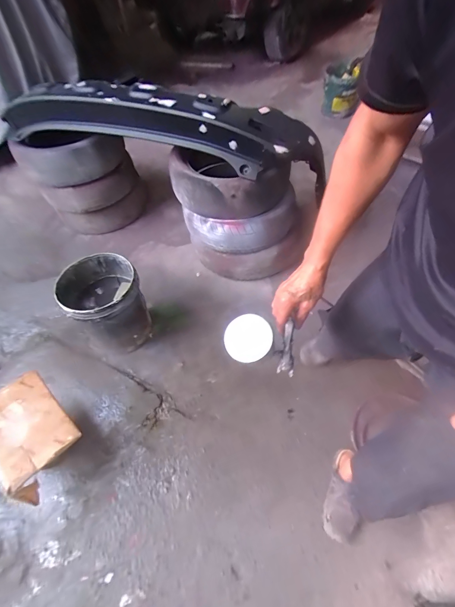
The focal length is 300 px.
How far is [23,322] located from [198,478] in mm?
1110

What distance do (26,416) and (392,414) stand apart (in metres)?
1.26

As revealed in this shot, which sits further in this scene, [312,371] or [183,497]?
[312,371]

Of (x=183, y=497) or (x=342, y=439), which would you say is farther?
(x=342, y=439)

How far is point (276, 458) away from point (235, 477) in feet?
0.53

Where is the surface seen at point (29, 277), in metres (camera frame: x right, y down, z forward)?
(-1.064, -0.140, 1.621)

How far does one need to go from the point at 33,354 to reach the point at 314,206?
147.9cm

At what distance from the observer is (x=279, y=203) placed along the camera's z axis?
4.252 feet

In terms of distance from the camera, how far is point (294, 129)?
1.13 meters

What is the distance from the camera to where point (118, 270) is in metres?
1.30

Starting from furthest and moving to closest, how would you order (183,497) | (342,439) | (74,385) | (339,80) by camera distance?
(339,80)
(74,385)
(342,439)
(183,497)

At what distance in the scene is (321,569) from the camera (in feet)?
2.86

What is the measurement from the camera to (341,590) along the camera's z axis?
0.85 m

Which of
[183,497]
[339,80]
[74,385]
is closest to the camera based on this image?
[183,497]

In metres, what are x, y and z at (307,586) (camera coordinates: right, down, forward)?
(0.225, 0.795, 0.849)

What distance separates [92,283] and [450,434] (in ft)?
4.21

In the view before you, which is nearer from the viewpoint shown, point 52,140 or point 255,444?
point 255,444

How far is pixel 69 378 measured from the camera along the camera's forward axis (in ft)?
4.14

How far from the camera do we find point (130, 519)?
958 millimetres

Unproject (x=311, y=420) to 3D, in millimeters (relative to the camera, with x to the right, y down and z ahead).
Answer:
(321, 446, 1151)

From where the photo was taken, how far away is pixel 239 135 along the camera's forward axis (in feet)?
3.60

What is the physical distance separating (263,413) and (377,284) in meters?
0.76

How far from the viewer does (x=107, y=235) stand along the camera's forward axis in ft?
5.76
